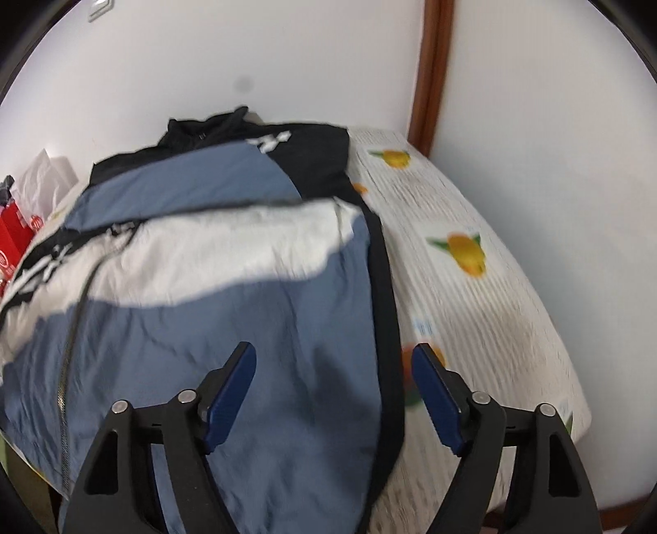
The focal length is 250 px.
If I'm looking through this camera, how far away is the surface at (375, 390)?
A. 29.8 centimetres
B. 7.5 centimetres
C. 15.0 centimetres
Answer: C
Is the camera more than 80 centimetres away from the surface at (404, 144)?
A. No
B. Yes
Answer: A
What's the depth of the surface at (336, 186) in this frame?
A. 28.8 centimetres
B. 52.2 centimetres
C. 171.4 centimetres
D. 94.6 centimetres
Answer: A
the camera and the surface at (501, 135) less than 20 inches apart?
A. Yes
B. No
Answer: A
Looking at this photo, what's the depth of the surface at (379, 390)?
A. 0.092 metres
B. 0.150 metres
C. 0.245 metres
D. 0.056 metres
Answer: B
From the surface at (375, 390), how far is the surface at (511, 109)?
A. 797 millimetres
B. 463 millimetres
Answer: B
